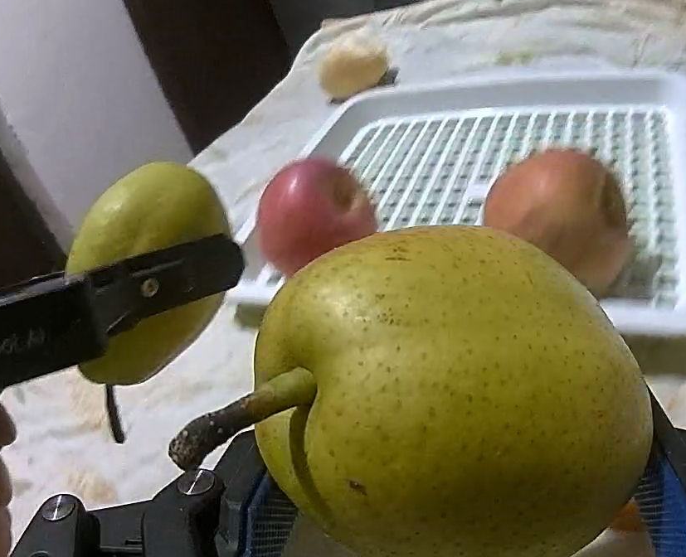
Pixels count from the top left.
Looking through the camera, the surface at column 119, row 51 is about 153.4 cm away.
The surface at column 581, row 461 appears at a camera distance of 6.7 cm.
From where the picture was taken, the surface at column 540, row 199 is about 20.6 cm away.
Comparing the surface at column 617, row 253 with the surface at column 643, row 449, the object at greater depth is the surface at column 617, row 253.
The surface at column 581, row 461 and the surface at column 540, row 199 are 16.0 cm apart.
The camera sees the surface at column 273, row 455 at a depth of 8.4 cm.
